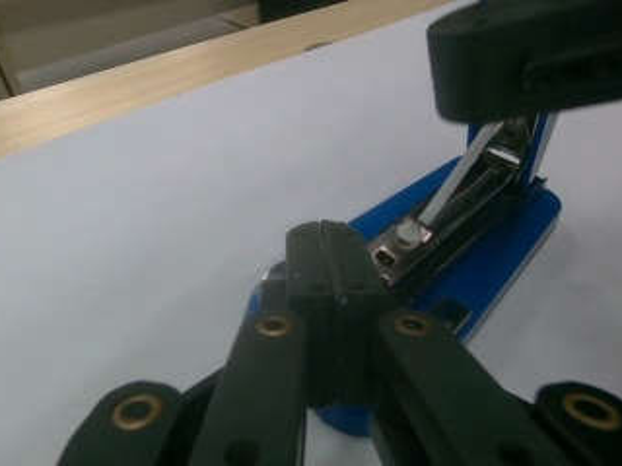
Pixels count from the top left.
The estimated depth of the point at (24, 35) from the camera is 1.05 m.
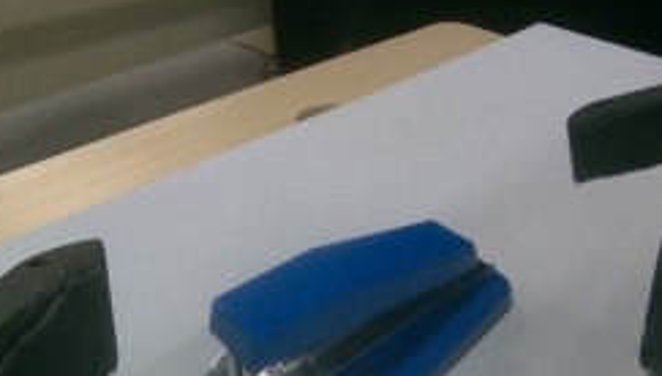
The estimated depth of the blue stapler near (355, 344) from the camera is 0.20 m.
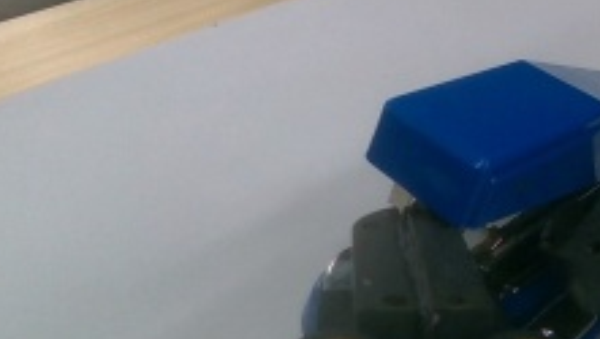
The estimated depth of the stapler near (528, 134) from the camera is 0.10 m.
